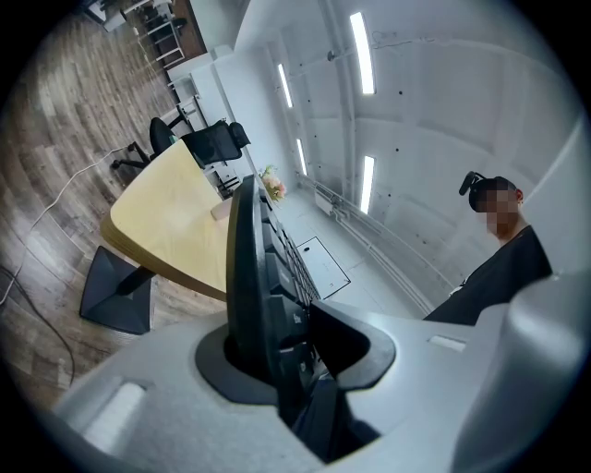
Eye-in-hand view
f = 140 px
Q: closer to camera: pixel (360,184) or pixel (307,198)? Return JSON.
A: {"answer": "pixel (360,184)"}
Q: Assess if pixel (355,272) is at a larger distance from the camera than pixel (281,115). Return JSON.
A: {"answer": false}
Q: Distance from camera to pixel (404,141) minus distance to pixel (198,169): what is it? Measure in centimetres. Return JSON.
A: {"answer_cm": 144}
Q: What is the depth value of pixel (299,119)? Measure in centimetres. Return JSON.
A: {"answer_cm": 373}
